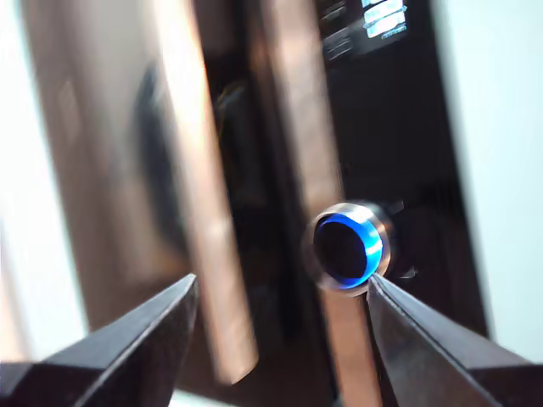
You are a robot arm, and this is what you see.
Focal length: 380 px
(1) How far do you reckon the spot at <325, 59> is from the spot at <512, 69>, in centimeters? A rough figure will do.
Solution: 10 cm
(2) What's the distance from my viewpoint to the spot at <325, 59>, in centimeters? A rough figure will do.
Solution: 24 cm
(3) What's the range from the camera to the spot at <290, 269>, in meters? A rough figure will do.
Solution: 0.28 m
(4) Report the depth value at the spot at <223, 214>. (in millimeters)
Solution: 285 mm
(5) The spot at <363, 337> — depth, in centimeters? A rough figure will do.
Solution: 25 cm
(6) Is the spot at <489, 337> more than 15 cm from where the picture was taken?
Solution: yep
